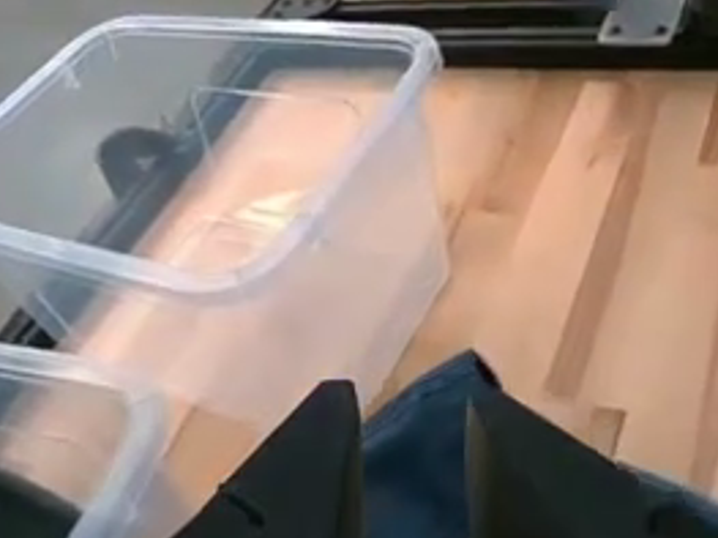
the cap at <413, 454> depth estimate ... 367 millimeters
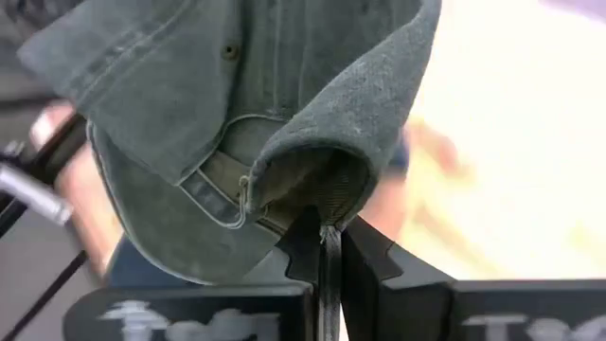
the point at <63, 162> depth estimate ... 621 millimeters
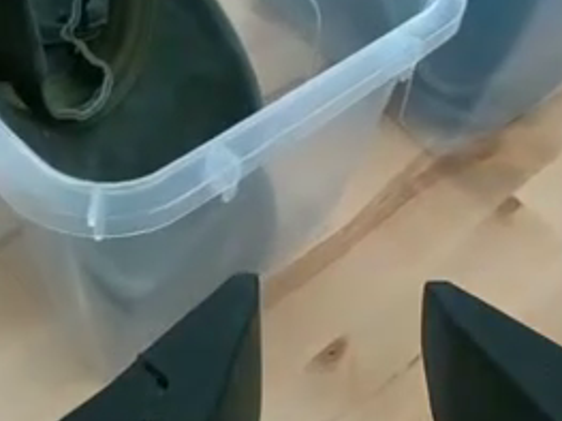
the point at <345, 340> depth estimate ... 332 millimeters
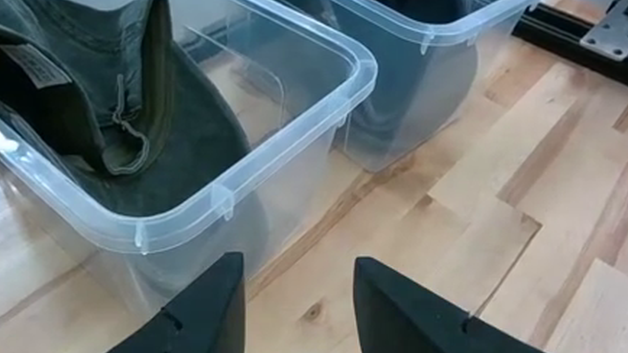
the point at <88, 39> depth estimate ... 339 millimeters
